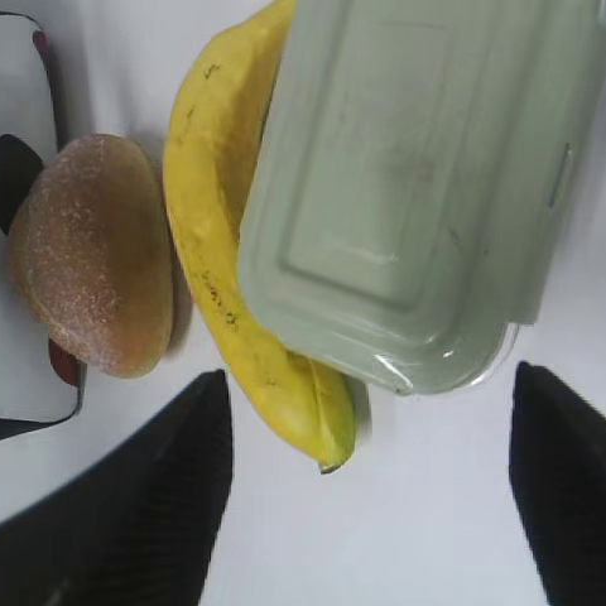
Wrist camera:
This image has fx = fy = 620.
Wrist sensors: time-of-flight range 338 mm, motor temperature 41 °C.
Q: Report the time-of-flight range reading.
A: 338 mm
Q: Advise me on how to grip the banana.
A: Gently, to avoid bruising it.
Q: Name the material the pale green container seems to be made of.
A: Plastic
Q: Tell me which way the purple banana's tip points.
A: The banana is yellow, not purple.
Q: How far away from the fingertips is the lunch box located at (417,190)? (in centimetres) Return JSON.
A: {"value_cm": 7.8}
